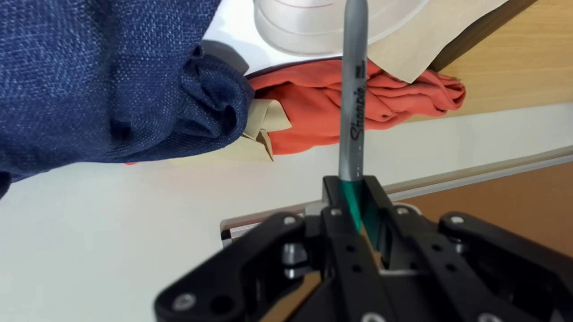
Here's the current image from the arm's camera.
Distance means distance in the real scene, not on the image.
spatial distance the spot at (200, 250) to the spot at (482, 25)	25.2 in.
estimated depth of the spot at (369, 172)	33.6 in.
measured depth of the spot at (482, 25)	19.0 in.
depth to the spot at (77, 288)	23.9 in.
